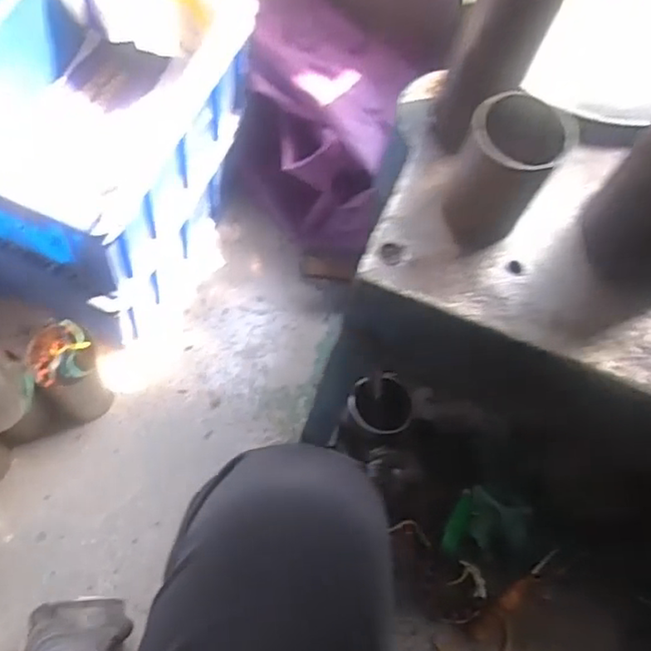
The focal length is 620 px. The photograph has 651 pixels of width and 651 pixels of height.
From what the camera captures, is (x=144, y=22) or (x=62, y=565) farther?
(x=144, y=22)

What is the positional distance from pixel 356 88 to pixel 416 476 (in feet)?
1.78

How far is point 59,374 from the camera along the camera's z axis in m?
0.81

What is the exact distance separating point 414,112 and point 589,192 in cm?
16.9

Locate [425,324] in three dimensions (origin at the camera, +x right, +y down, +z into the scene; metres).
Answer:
(0.106, 0.009, 0.728)

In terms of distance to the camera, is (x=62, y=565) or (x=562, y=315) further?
(x=62, y=565)

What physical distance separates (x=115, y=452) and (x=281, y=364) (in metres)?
0.29

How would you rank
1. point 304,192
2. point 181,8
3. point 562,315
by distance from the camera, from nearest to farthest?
point 562,315 < point 181,8 < point 304,192

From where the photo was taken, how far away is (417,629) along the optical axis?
793 mm

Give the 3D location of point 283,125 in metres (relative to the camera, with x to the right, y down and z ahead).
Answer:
(-0.072, -0.275, 0.988)

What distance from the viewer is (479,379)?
34.70 inches

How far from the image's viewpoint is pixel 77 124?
0.95 metres

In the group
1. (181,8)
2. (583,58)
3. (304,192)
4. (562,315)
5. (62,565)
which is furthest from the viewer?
(304,192)

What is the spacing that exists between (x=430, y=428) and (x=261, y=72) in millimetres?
560

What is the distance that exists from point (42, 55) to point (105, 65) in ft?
0.28

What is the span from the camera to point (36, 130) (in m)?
0.93

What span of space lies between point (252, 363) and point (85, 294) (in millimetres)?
261

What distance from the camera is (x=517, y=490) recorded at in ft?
2.88

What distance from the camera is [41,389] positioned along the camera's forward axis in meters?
0.80

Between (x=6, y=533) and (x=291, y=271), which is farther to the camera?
(x=291, y=271)

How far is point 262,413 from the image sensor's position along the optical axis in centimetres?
91.4

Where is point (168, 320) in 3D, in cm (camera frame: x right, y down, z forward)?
(-24.7, 0.1, 95.7)

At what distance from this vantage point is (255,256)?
1.05 metres
